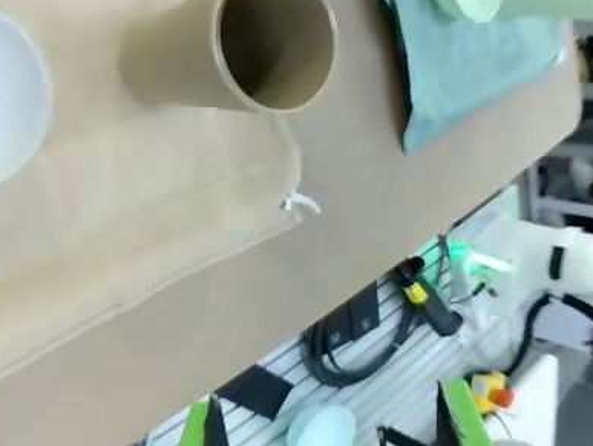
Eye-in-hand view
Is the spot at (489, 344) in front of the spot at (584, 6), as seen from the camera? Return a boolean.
False
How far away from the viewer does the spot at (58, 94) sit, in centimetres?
37.8 cm
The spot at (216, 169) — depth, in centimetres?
49.1 cm
